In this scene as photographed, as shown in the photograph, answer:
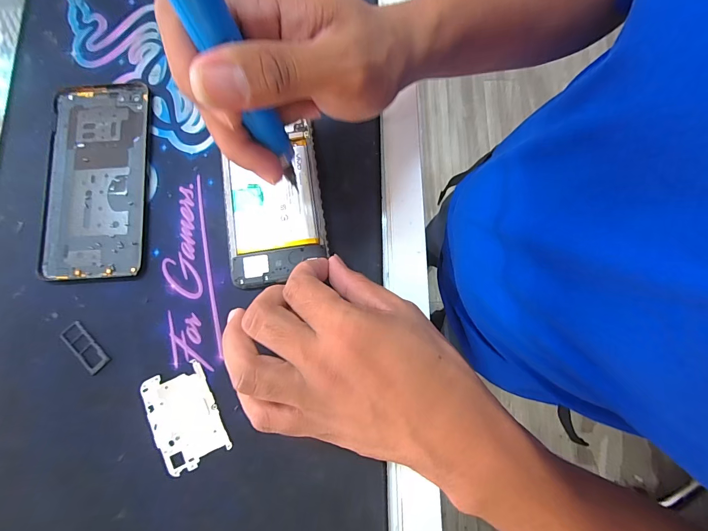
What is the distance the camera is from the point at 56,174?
0.28 m

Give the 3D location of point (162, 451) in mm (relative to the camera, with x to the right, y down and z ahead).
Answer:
(-128, 125, 241)

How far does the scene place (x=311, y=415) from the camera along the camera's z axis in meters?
0.19

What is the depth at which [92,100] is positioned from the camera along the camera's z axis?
28.7 centimetres

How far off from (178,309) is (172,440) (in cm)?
8.8

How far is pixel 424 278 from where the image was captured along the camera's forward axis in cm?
26.1

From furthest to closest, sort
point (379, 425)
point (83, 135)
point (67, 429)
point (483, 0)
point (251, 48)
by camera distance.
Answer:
point (83, 135) > point (67, 429) > point (483, 0) > point (379, 425) > point (251, 48)

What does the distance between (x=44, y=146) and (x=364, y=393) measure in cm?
30.8

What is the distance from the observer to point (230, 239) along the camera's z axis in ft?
0.86

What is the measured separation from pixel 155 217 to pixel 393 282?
186mm

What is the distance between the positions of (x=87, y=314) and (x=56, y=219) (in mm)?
78

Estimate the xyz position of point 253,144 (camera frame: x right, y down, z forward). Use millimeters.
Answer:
(-50, -61, 181)

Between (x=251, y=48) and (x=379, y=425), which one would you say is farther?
(x=379, y=425)

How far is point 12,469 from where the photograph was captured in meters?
0.24

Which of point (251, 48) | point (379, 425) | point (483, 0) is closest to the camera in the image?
point (251, 48)

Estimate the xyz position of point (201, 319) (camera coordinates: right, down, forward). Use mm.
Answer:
(-110, 38, 259)

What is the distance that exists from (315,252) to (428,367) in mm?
117

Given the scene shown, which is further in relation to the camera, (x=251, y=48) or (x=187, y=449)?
(x=187, y=449)

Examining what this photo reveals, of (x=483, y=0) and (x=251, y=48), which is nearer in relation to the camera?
(x=251, y=48)

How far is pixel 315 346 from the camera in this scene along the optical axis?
0.18 m

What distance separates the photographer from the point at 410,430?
18.4cm

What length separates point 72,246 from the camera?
267 mm

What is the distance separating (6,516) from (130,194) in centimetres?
22.6
